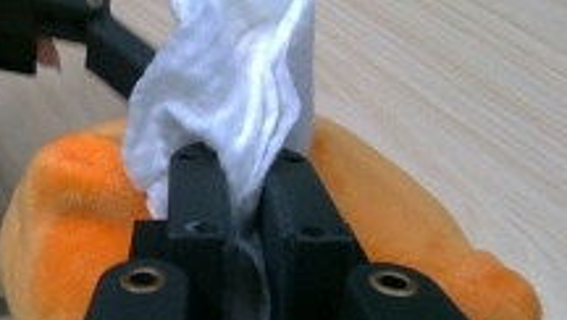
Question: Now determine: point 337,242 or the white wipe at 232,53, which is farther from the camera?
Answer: the white wipe at 232,53

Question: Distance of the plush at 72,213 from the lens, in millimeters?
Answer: approx. 104mm

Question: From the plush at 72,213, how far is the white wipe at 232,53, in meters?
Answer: approx. 0.043m

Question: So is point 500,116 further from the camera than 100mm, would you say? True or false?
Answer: true

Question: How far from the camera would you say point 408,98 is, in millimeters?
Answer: approx. 299mm

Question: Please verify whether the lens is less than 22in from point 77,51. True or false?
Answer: true

